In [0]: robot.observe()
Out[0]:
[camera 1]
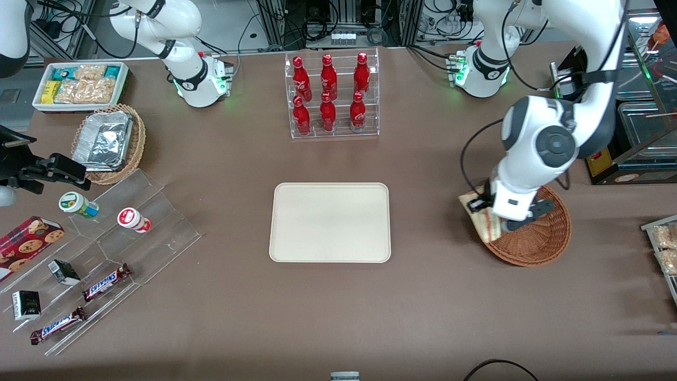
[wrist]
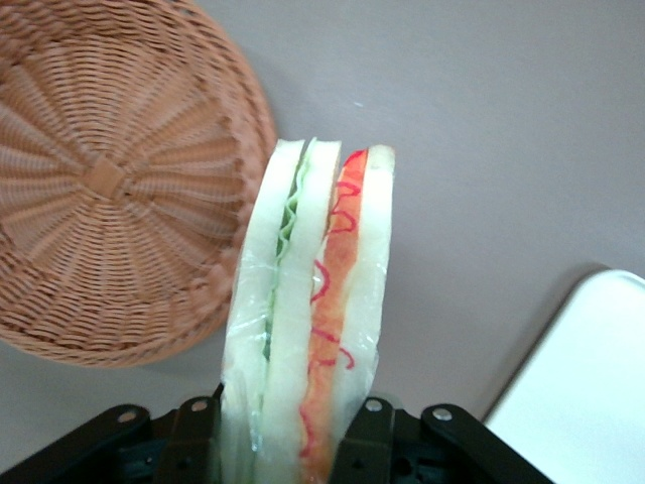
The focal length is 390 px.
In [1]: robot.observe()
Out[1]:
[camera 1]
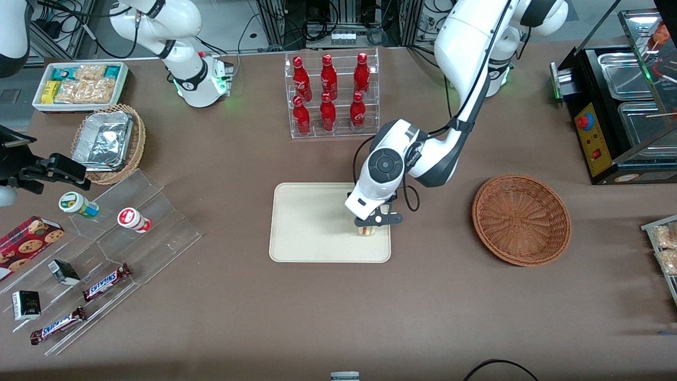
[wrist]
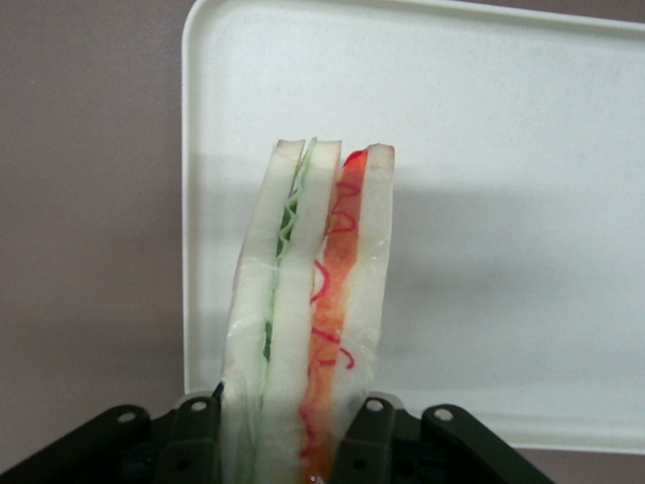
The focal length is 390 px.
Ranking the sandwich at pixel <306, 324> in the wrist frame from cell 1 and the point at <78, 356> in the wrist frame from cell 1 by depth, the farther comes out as the point at <78, 356> in the wrist frame from cell 1.
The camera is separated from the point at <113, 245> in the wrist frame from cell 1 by 0.23 meters.
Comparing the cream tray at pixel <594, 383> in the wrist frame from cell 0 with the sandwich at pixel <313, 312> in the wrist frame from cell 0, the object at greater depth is the cream tray.
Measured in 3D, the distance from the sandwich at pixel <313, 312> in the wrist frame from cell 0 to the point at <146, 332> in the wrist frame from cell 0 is 0.25 meters.
